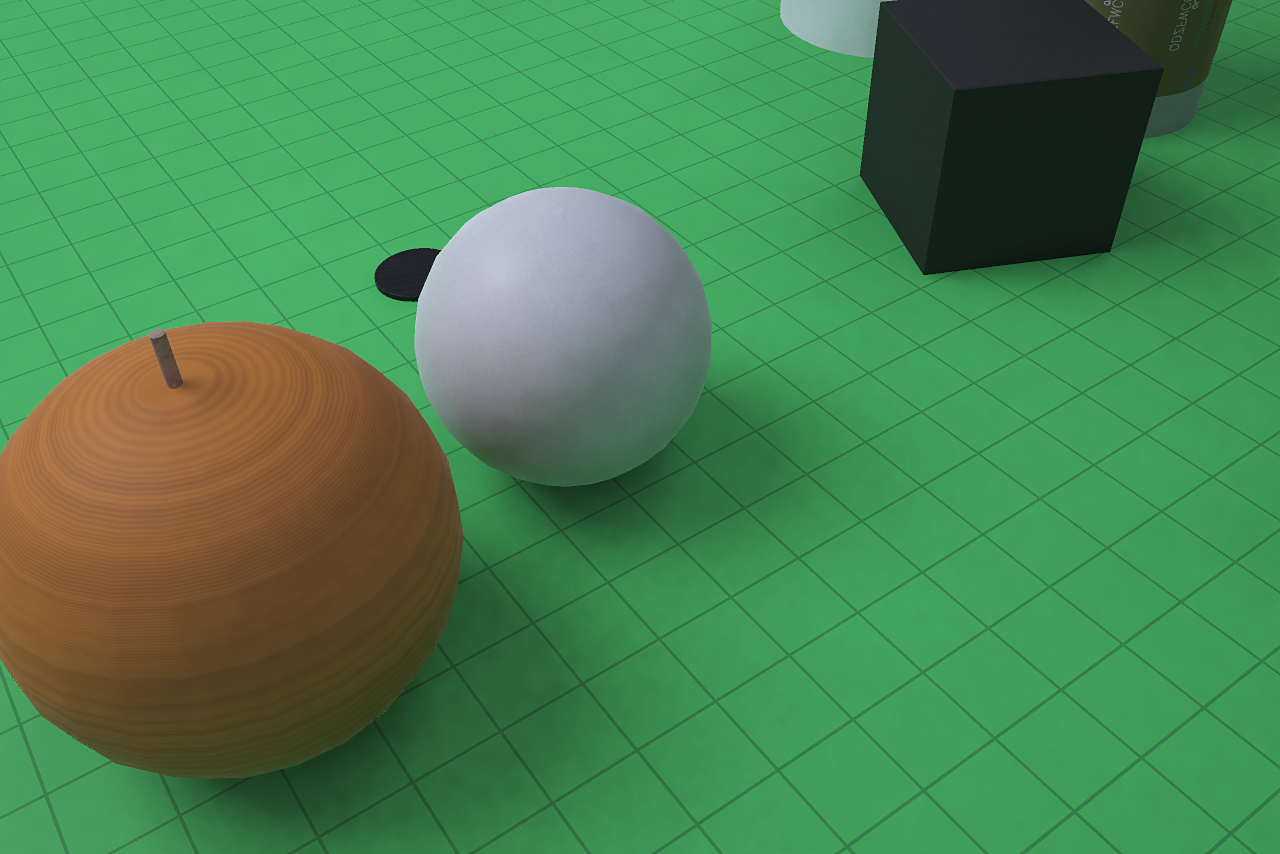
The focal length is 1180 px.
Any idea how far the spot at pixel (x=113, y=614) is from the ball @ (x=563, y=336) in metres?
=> 0.097 meters
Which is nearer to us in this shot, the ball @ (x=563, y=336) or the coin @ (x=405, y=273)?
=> the ball
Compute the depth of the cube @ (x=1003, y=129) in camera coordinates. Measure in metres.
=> 0.313 meters
